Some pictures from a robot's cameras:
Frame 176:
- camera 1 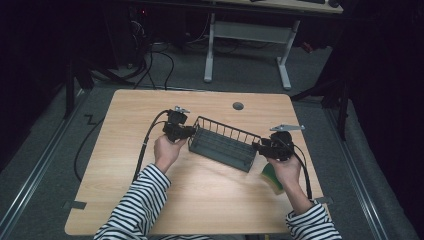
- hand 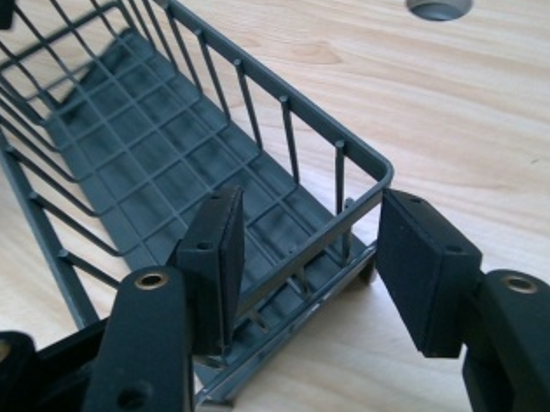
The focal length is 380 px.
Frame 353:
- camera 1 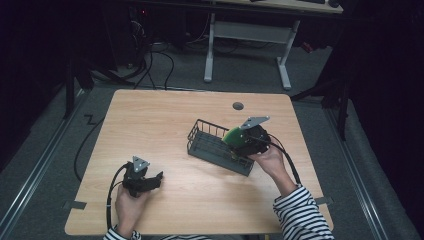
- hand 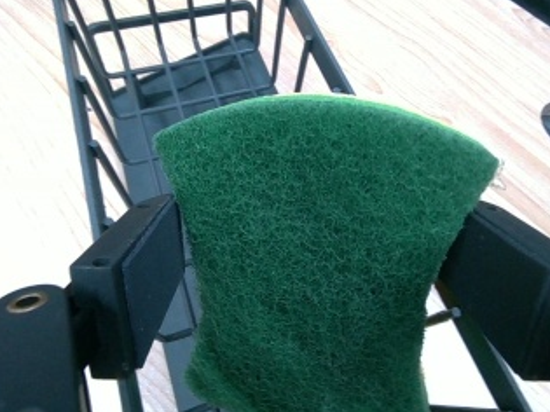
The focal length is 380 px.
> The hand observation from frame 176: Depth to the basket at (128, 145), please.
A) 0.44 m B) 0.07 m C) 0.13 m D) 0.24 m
D
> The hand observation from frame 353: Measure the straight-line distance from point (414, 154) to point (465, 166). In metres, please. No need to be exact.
0.01 m.
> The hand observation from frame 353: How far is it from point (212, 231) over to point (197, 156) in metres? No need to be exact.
0.02 m.
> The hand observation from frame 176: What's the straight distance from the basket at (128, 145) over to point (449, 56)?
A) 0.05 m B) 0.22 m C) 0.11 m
B
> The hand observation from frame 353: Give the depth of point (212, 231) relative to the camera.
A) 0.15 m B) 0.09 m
B
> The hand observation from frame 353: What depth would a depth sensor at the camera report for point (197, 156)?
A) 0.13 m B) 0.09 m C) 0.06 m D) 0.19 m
B
